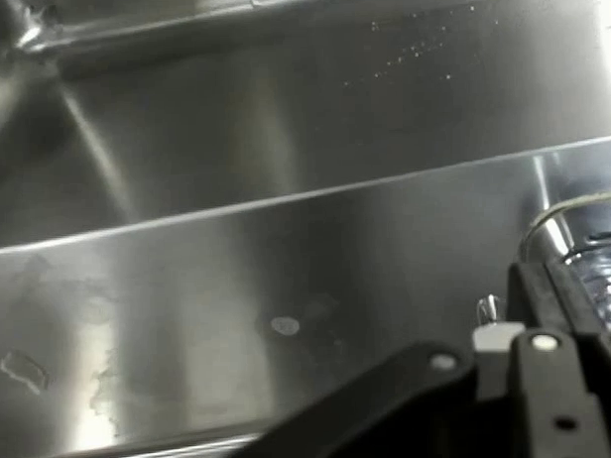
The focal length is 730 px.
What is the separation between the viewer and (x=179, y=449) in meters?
0.367

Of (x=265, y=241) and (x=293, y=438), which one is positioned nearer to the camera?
(x=293, y=438)

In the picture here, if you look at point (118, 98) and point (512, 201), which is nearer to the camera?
point (512, 201)

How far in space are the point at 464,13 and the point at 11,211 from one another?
212 mm

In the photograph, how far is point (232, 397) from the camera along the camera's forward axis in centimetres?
33.8

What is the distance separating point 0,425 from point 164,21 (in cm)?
21.0

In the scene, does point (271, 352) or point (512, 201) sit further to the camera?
point (271, 352)

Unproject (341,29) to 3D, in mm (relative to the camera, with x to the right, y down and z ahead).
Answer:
(18, -97, 354)

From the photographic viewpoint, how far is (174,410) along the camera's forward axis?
1.138 feet

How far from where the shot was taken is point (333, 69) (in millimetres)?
327

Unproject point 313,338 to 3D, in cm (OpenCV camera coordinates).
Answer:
(0.4, 4.6, 31.1)

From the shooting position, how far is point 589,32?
11.63 inches

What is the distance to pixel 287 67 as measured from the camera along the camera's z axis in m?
0.340

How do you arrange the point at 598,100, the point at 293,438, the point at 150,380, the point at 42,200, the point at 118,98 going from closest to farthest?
the point at 293,438
the point at 598,100
the point at 42,200
the point at 150,380
the point at 118,98

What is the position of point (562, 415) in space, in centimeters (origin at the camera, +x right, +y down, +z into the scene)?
(3.5, 2.6, 9.5)

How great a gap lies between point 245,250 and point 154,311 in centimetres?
5.1

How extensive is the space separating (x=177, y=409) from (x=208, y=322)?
6.3 centimetres

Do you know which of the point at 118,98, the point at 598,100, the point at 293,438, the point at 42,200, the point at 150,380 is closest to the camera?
the point at 293,438

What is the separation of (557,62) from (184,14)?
0.193 m

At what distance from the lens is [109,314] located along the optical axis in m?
0.306

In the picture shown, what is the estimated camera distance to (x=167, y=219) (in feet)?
0.900

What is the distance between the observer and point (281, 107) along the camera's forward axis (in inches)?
12.35

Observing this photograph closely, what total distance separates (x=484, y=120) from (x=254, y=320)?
124 millimetres
